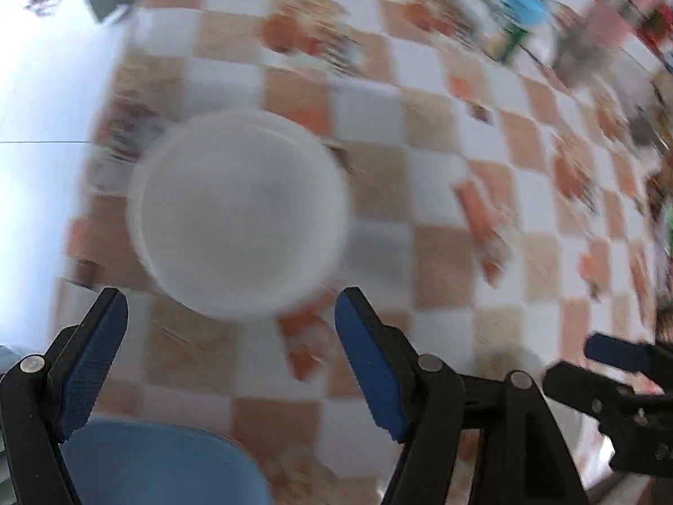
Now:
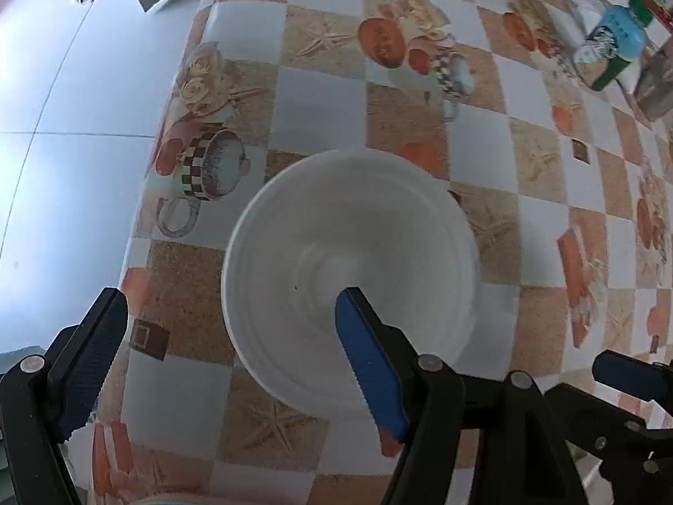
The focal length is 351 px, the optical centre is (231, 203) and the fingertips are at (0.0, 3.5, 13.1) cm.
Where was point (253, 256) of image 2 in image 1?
[160, 196]
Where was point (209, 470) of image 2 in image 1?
[139, 393]
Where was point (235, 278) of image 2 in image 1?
[148, 215]
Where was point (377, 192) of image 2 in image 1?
[258, 143]
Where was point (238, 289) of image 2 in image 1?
[151, 224]
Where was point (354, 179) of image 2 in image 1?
[238, 133]
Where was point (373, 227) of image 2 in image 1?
[259, 173]
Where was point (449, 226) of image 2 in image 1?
[319, 168]
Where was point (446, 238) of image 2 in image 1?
[317, 178]
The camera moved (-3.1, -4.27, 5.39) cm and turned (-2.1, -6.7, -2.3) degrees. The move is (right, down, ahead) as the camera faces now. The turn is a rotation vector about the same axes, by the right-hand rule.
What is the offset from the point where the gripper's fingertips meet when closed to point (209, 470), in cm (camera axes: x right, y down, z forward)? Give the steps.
In image 1: (139, 393)
Lens distortion: too large to triangulate
Depth by eye ≈ 17.3 cm
Right of the camera ≈ -1.4 cm
Down from the camera ≈ 16.8 cm
Offset = (right, down, depth) - fingertips = (-1.4, 16.8, 17.3) - (0.0, 3.5, 13.1) = (-1.4, 13.3, 4.2) cm
Between the fingers? no
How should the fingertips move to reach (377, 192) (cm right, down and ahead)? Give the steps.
In image 1: (258, 143)
Lens distortion: too large to triangulate
Depth by eye ≈ 17.9 cm
Right of the camera ≈ 7.9 cm
Down from the camera ≈ -0.6 cm
Offset = (right, down, depth) - fingertips = (7.9, -0.6, 17.9) - (0.0, 3.5, 13.1) = (7.9, -4.1, 4.8) cm
Between the fingers? no
